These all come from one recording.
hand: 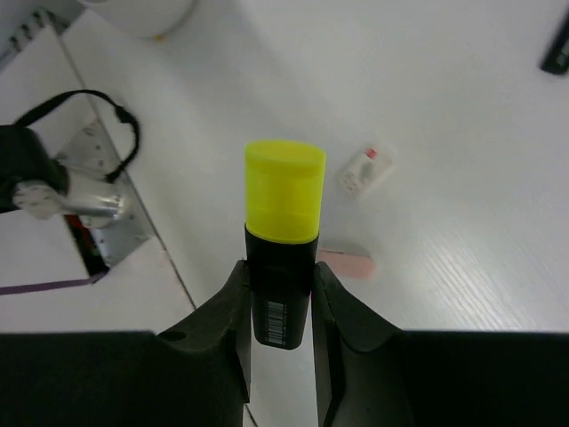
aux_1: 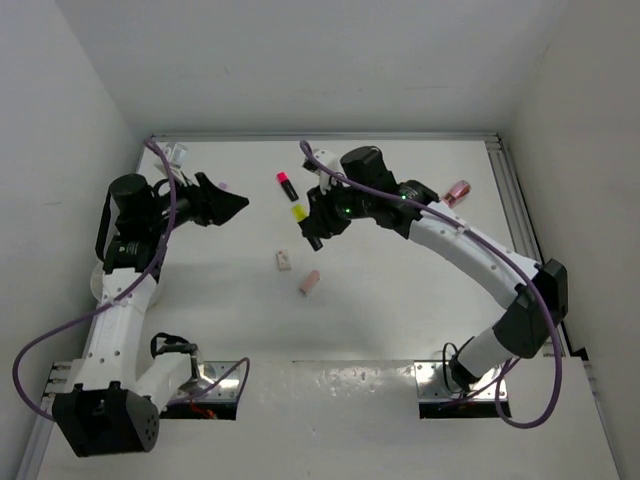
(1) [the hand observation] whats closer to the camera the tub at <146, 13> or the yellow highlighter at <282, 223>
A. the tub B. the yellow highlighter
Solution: B
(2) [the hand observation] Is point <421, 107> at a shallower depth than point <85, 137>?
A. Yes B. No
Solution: A
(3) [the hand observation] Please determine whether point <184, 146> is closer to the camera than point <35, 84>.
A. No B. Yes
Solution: B
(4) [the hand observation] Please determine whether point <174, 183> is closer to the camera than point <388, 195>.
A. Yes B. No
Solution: B
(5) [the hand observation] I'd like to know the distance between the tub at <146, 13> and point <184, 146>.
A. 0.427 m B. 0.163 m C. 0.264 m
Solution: B
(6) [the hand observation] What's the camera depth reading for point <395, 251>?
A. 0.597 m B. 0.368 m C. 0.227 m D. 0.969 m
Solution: B
